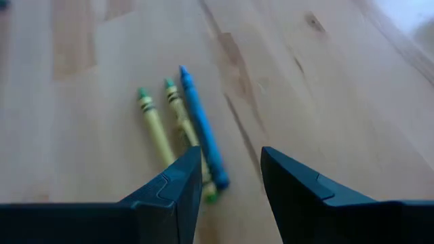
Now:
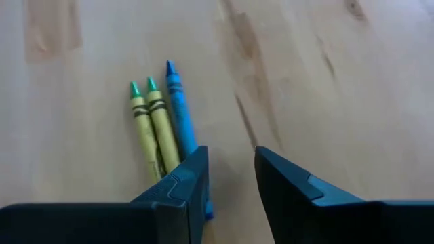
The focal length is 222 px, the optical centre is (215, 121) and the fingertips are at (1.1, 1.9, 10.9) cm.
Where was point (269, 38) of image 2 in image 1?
[249, 49]
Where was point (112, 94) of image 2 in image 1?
[124, 97]
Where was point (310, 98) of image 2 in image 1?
[286, 92]
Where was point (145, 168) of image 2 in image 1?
[155, 156]
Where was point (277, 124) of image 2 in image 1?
[260, 114]
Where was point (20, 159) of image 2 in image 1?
[37, 159]
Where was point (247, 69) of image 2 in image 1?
[233, 73]
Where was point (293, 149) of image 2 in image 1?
[277, 136]
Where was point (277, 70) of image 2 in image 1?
[257, 72]
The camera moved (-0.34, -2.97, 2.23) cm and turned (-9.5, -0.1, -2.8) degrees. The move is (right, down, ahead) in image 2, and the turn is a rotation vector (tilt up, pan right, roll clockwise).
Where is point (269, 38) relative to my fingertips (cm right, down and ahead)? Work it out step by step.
In image 1: (249, 49)
Lens distortion: small
Without the rotation = (249, 49) rotated by (9.5, 0.1, 2.8) degrees = (257, 8)
Parallax in y = 8 - 38 = -30 px
Pixels from centre = 8 - 121 = -113 px
Depth = (focal length · move down - pixels from centre · move ahead) / parallax = (222 · (-2.97) - (-113) · 2.23) / (-30) = (-659.34 - (-251.99)) / (-30) = -407.35 / (-30) = 13.6 cm
Right of the camera = (x - centre x) · depth / focal length = (269 - 215) · 13.6 / 222 = 3.3 cm
Down from the camera = (y - centre y) · depth / focal length = (38 - 121) · 13.6 / 222 = -5.1 cm
From the fingertips = (right, down, depth) - fingertips = (3.3, -5.1, 13.6) - (1.1, 1.9, 10.9) = (2.2, -7.0, 2.7) cm
Would closing now pinch that exact spot? no
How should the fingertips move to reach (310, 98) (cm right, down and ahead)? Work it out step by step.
In image 1: (286, 92)
Lens distortion: small
Without the rotation = (286, 92) rotated by (9.5, 0.1, 2.8) degrees = (291, 57)
Parallax in y = 57 - 98 = -41 px
Pixels from centre = 57 - 121 = -64 px
Depth = (focal length · move down - pixels from centre · move ahead) / parallax = (222 · (-2.97) - (-64) · 2.23) / (-41) = (-659.34 - (-142.72)) / (-41) = -516.62 / (-41) = 12.6 cm
Right of the camera = (x - centre x) · depth / focal length = (310 - 215) · 12.6 / 222 = 5.4 cm
Down from the camera = (y - centre y) · depth / focal length = (98 - 121) · 12.6 / 222 = -1.3 cm
From the fingertips = (right, down, depth) - fingertips = (5.4, -1.3, 12.6) - (1.1, 1.9, 10.9) = (4.3, -3.2, 1.7) cm
Would closing now pinch that exact spot? no
